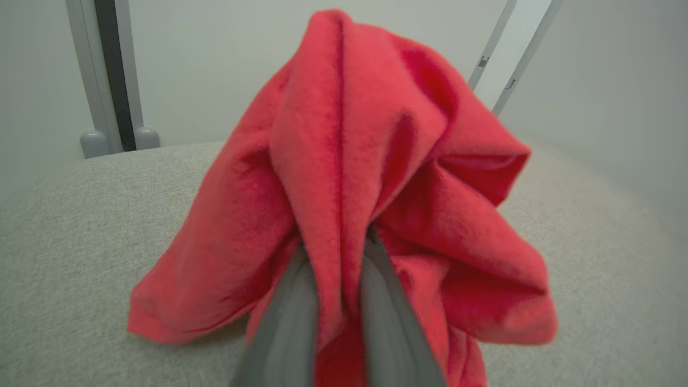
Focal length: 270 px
How far off is the seat near column 81, row 215 from whoever took this picture in inches? Roughly is fine. Just the number. 7
The spot at column 125, row 83 and the spot at column 551, row 218: which is further from the camera? spot at column 125, row 83
The spot at column 499, row 25 is how far from the camera in inches? Roughly is fine. Just the number. 33
The spot at column 72, row 374 vs the spot at column 100, row 58, which is nearer the lens? spot at column 72, row 374
Which is further off, the spot at column 216, row 106 or the spot at column 597, row 33? spot at column 597, row 33
Estimate, in the real 3D scene, the distance from the seat near column 81, row 215 to the spot at column 216, row 106. (in inches) Roughly is fine. Just the number. 16
Give an estimate of the distance between the spot at column 499, row 25 and the spot at column 597, row 33. (in inches) Roughly is fine. Just the number. 11
Can you measure the spot at column 551, row 218 to the spot at column 100, row 58 in inches? Roughly is fine. Just the number. 26
